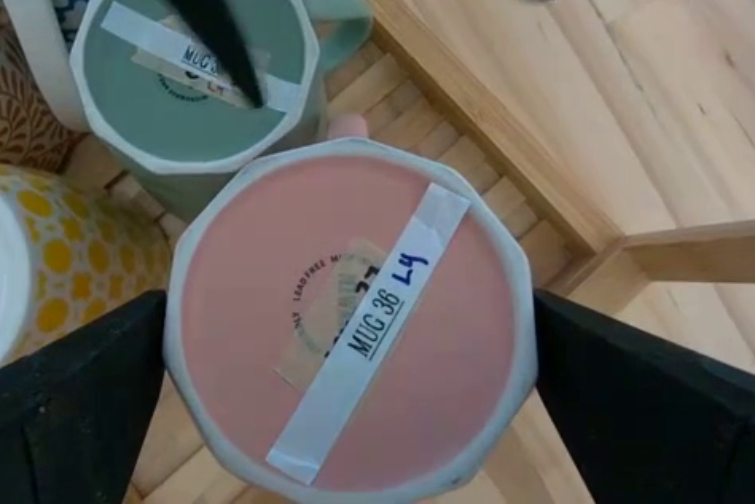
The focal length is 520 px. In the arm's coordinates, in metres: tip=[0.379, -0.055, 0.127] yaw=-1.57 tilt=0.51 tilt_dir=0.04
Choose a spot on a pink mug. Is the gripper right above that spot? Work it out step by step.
Pink mug: at (344, 321)
Going straight down, the gripper lands at: (352, 309)
Error right in the picture: about -0.002 m
Error up in the picture: about -0.002 m
Picture right, in the arm's axes = (cos(yaw), sin(yaw)) = (cos(-1.57), sin(-1.57)) = (0.001, -1.000)
Picture up, in the arm's axes = (-sin(yaw), cos(yaw)) = (1.000, 0.001)
Move = error right * picture right + error up * picture up = -0.002 * (0.001, -1.000) + (-0.002) * (1.000, 0.001) = (-0.002, 0.002) m
Target = tip + move = (0.379, -0.055) + (-0.002, 0.002) = (0.377, -0.053) m
Length of the move = sqrt((-0.002)^2 + 0.002^2) = 0.003 m
Lined up (within 0.02 m)? 0.003 < 0.02, so yes
